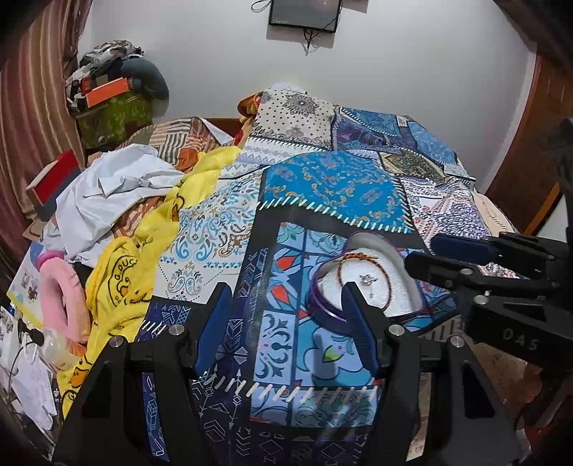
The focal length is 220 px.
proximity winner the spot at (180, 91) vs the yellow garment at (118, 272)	The yellow garment at (118, 272)
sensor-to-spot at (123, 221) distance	43cm
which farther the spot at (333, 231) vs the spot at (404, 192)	The spot at (404, 192)
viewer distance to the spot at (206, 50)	100cm
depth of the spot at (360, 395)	12cm
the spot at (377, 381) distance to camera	13cm
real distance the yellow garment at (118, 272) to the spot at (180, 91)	144cm
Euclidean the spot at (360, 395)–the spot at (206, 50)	167cm
